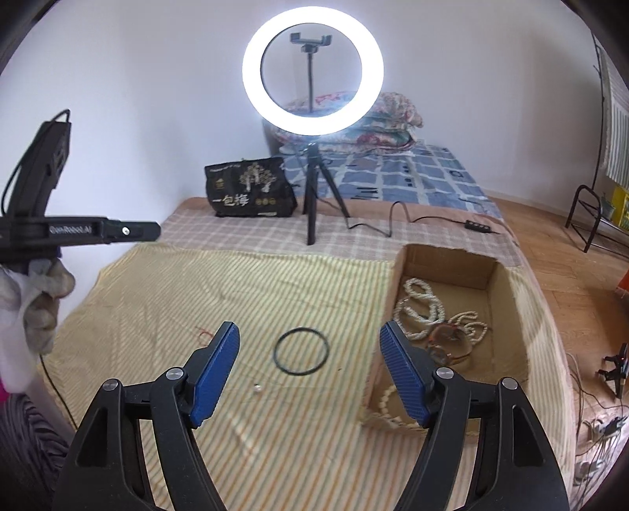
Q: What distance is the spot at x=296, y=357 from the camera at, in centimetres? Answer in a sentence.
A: The depth of the spot at x=296, y=357 is 28.3 centimetres.
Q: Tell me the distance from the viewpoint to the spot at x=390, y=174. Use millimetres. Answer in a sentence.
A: The distance from the camera to the spot at x=390, y=174 is 824 millimetres.
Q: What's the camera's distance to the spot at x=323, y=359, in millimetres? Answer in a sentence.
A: The distance between the lens and the spot at x=323, y=359 is 275 millimetres.
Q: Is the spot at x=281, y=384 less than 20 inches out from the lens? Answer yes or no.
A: yes
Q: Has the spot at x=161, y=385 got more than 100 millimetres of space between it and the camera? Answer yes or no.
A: no
